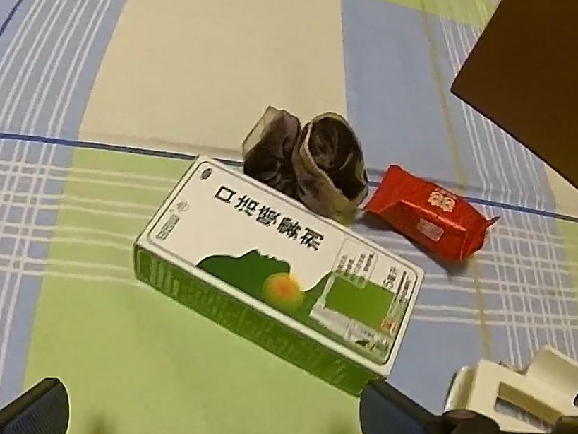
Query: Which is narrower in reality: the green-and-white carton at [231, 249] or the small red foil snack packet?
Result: small red foil snack packet
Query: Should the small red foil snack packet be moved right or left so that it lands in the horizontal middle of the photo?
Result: left
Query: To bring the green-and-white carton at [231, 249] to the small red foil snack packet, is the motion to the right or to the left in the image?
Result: right
